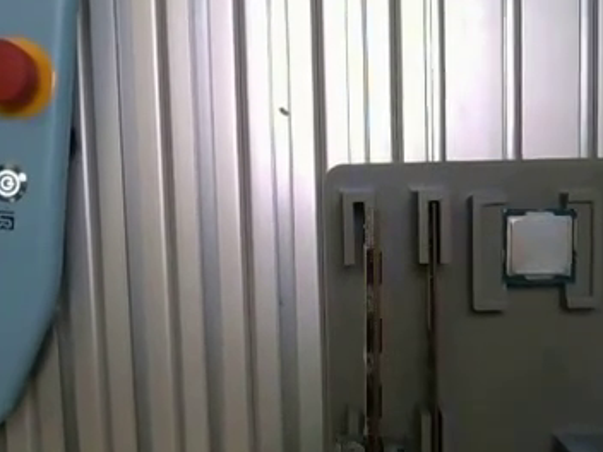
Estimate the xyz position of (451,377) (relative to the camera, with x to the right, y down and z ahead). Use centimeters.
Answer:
(7.8, 7.9, 34.7)

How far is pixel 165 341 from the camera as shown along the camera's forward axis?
1.181 feet

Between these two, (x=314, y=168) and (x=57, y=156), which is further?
(x=314, y=168)

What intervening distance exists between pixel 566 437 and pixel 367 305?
0.412 ft

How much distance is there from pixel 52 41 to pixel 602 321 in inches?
11.99

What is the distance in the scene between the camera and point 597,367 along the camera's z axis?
34.3 centimetres

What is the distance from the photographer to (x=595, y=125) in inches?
13.65

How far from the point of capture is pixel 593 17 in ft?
1.135

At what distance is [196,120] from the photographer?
1.169 feet

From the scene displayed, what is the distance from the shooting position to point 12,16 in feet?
1.071

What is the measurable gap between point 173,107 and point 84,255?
0.091m

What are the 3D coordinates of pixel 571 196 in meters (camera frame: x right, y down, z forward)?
(0.134, -0.015, 0.332)

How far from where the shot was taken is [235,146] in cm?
35.6

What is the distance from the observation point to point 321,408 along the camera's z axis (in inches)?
14.04

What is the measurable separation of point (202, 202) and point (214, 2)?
0.335 ft

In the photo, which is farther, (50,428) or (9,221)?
(50,428)

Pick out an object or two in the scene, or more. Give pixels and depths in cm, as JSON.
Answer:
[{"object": "small square processor chip", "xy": [537, 247], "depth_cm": 33.2}, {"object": "grey fixture", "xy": [526, 401], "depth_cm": 34.6}, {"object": "red button", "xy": [5, 74], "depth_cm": 30.8}]
